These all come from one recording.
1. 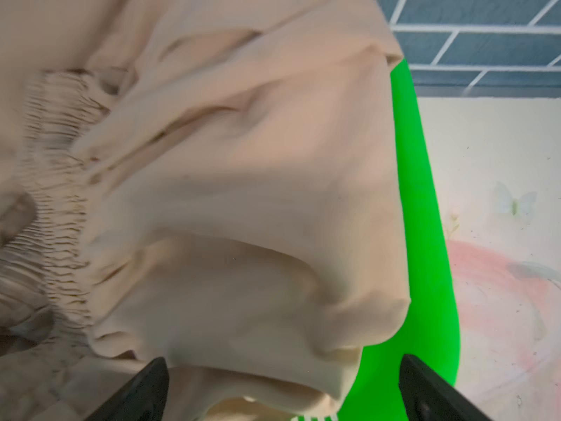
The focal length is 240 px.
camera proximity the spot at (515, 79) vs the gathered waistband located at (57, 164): The gathered waistband located at (57, 164).
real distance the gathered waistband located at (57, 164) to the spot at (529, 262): 38.9 cm.
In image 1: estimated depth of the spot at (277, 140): 11.0 cm.
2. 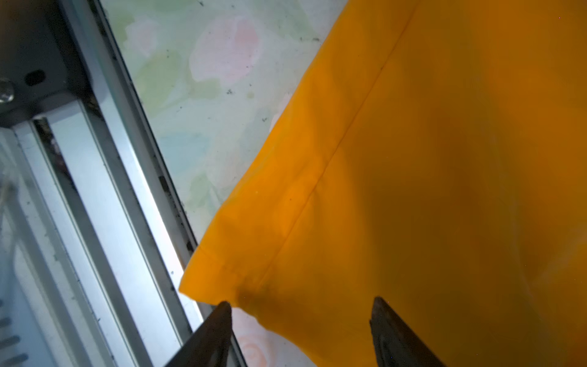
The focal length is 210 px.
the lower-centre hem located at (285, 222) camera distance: 11.8 cm.
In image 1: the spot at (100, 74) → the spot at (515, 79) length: 38.2 cm.
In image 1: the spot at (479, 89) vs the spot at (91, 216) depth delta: 15.4 cm.
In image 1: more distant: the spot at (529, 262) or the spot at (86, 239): The spot at (529, 262).
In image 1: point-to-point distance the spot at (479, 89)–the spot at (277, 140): 29.8 cm.
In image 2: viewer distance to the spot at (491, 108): 11.7 cm.
